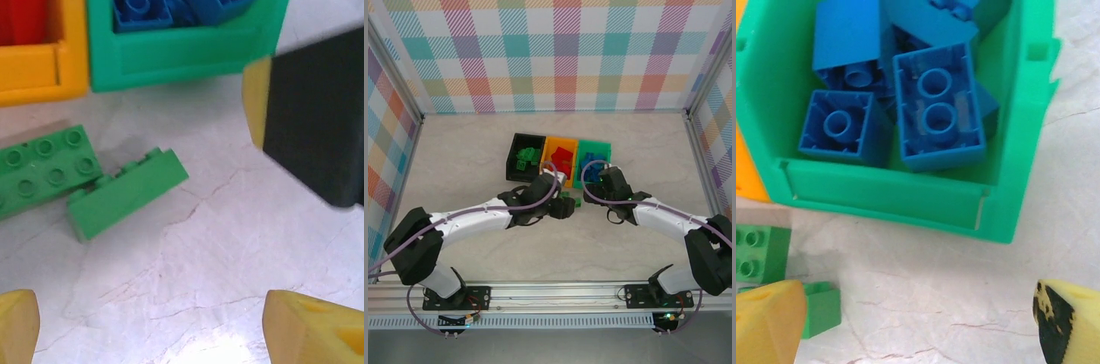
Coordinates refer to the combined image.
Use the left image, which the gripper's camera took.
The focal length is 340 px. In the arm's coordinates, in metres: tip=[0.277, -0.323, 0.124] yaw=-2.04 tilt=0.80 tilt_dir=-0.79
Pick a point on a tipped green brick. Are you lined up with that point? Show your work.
Tipped green brick: pixel (127, 192)
Spot straight below the gripper: (92, 297)
Offset right in the image ≈ 0.011 m
Offset up in the image ≈ 0.051 m
Image right, in the arm's axes = (cos(yaw), sin(yaw)) = (cos(-2.04), sin(-2.04)) = (-0.452, -0.892)
Image up, in the arm's axes = (-sin(yaw), cos(yaw)) = (0.892, -0.452)
Move = offset right × image right + offset up × image up = 0.011 × (-0.452, -0.892) + 0.051 × (0.892, -0.452) = (0.041, -0.033) m
New position = tip + move = (0.277, -0.323) + (0.041, -0.033) = (0.318, -0.356) m
Length of the move = √(0.041² + (-0.033)²) = 0.053 m
Lined up (within 0.02 m)? 0.053 ≥ 0.02, so no
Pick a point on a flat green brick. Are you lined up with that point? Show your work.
Flat green brick: pixel (31, 183)
Spot straight below the gripper: (92, 297)
Offset right in the image ≈ -0.036 m
Offset up in the image ≈ 0.056 m
Image right, in the arm's axes = (cos(yaw), sin(yaw)) = (cos(-2.04), sin(-2.04)) = (-0.452, -0.892)
Image up, in the arm's axes = (-sin(yaw), cos(yaw)) = (0.892, -0.452)
Move = offset right × image right + offset up × image up = -0.036 × (-0.452, -0.892) + 0.056 × (0.892, -0.452) = (0.066, 0.007) m
New position = tip + move = (0.277, -0.323) + (0.066, 0.007) = (0.343, -0.316) m
Length of the move = √(0.066² + 0.007²) = 0.066 m
Lined up (within 0.02 m)? 0.066 ≥ 0.02, so no
